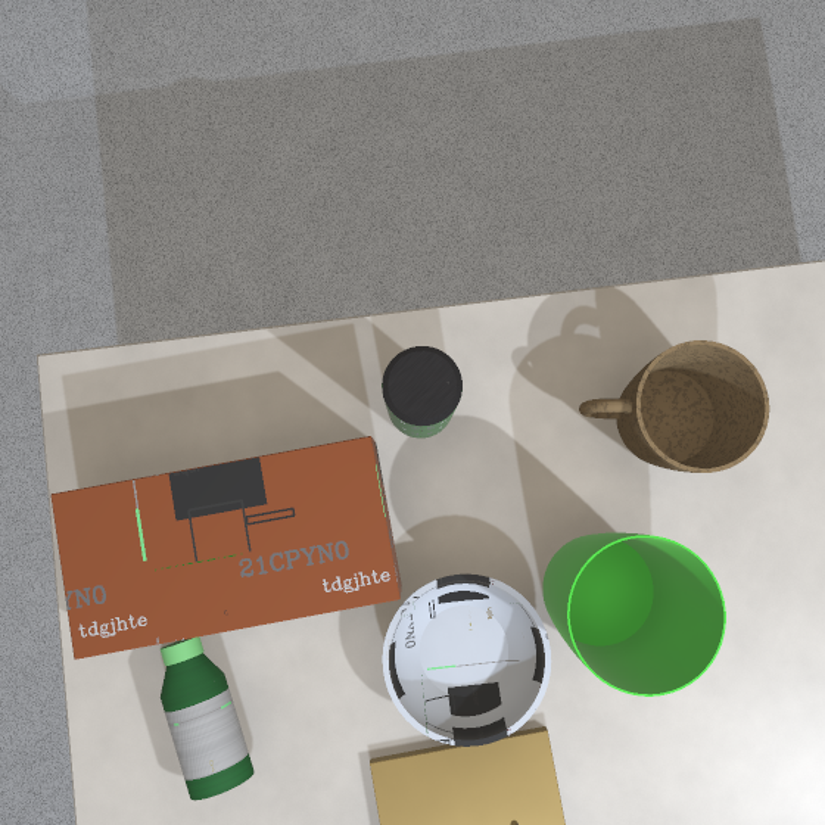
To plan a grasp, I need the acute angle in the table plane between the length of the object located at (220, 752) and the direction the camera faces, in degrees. 18°
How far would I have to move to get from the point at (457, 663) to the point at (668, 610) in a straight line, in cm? 16cm
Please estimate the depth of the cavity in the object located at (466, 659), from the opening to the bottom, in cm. 4cm
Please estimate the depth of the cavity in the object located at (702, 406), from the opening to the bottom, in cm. 9cm
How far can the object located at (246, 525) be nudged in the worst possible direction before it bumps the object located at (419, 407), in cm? 2cm
